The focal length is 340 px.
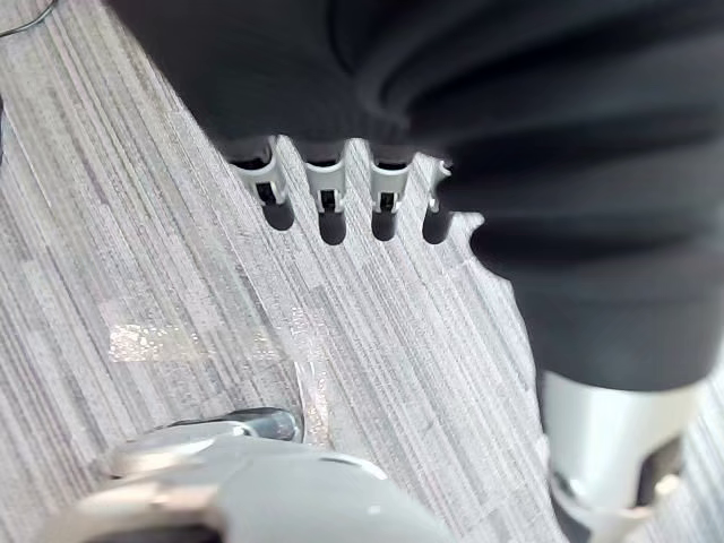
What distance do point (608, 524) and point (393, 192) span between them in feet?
0.486

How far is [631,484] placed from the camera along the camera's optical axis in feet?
0.282

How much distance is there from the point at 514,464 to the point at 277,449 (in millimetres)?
646

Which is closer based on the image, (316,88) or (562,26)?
(562,26)

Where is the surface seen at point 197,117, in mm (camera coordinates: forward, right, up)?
(84, -42, 41)

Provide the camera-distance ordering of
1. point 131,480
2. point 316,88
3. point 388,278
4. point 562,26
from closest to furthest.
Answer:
point 562,26, point 316,88, point 131,480, point 388,278

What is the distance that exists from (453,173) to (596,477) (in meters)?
0.084

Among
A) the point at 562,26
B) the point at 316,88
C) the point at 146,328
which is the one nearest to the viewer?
the point at 562,26

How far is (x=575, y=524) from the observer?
0.111 metres

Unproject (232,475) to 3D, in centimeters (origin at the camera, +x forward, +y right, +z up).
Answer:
(16.9, -6.8, -9.5)

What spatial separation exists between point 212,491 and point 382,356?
18.89 inches

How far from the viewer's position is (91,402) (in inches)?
18.55

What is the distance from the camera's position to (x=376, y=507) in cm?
15.0

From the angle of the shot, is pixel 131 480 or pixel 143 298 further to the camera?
pixel 143 298

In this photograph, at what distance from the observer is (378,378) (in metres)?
0.616

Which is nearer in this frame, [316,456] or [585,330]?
[585,330]

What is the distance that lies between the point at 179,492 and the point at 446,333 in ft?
1.878

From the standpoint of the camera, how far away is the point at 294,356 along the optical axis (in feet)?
1.881

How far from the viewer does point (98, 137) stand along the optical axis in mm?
514

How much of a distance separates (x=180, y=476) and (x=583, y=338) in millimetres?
185

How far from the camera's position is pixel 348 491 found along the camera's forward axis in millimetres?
157

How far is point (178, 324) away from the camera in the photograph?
0.521 metres

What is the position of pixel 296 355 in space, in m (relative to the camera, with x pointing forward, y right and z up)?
(0.575, -0.123, -0.123)
